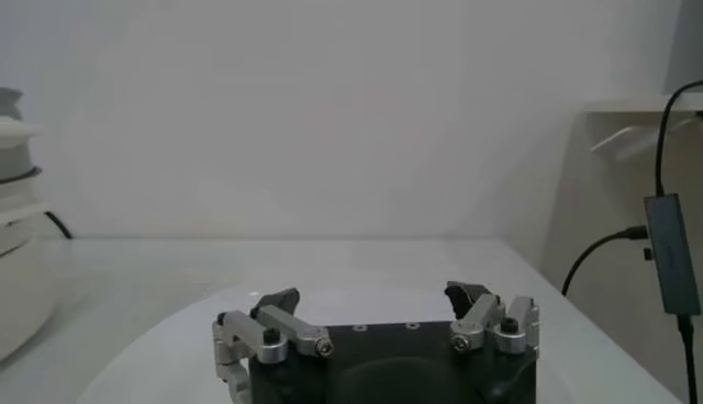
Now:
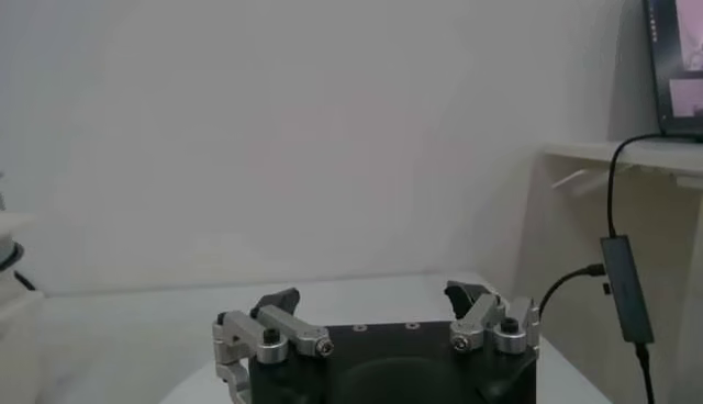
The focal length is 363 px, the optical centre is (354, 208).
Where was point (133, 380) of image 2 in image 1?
[137, 312]
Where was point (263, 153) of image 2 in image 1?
[280, 101]
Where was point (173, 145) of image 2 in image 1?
[190, 90]
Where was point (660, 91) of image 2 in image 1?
out of view
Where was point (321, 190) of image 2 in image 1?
[339, 143]
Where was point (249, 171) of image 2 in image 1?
[266, 120]
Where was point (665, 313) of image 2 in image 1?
out of view
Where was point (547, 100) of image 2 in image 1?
[593, 51]
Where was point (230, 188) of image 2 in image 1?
[246, 137]
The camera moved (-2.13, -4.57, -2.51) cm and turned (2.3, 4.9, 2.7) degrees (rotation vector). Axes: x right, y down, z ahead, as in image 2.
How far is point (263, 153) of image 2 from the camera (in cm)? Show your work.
In image 1: (280, 101)
Lens distortion: small
Without the rotation = (280, 101) rotated by (-2.3, -4.9, -2.7) degrees = (243, 119)
Disparity in y = 119 - 153 = -34 px
Pixels from centre = 119 - 208 = -89 px
Depth = (focal length * move down - pixels from centre * move ahead) / disparity = (363 * (-4.57) - (-89) * (-2.51)) / (-34) = (-1658.91 - 223.39) / (-34) = -1882.3 / (-34) = 55.4 cm
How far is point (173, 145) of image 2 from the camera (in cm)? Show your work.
In image 1: (190, 90)
Lens distortion: small
Without the rotation = (190, 90) rotated by (-2.3, -4.9, -2.7) degrees = (148, 110)
Disparity in y = 110 - 145 = -35 px
Pixels from centre = 110 - 208 = -98 px
Depth = (focal length * move down - pixels from centre * move ahead) / disparity = (363 * (-4.57) - (-98) * (-2.51)) / (-35) = (-1658.91 - 245.98) / (-35) = -1904.89 / (-35) = 54.4 cm
